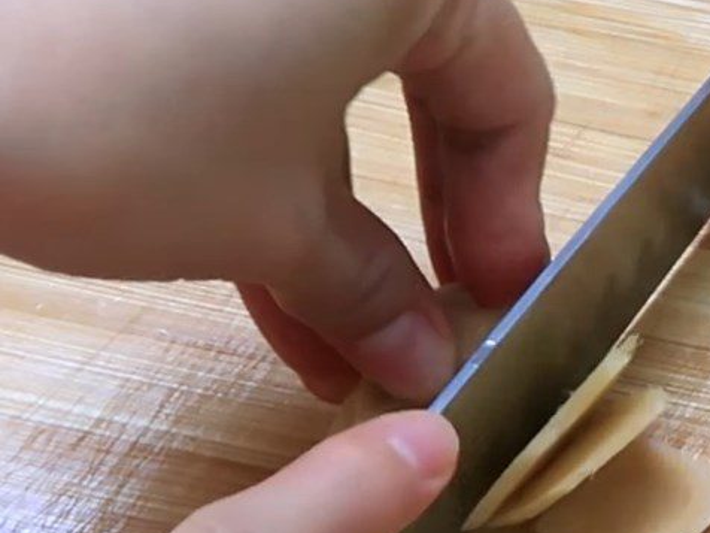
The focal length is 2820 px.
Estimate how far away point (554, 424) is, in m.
0.470
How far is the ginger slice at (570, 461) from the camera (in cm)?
47.3
